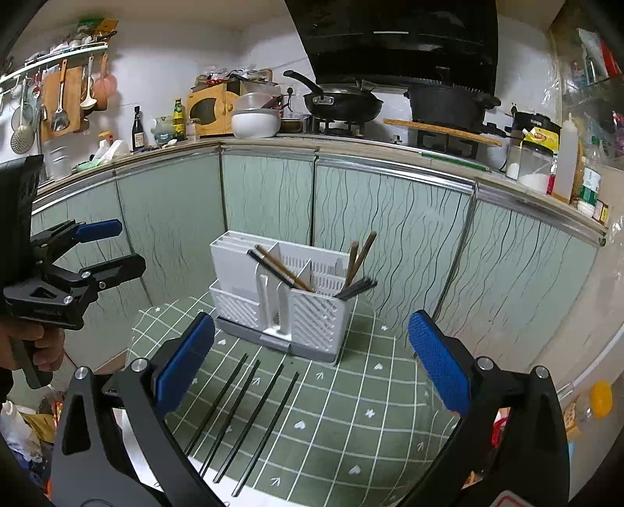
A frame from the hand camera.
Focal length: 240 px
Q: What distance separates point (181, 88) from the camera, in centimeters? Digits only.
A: 103
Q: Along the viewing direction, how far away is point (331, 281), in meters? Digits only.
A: 0.40
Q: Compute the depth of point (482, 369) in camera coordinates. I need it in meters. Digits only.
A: 0.06
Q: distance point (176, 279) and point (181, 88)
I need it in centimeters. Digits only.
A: 110
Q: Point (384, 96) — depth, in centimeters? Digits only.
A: 96
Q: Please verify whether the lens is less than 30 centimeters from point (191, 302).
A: No.
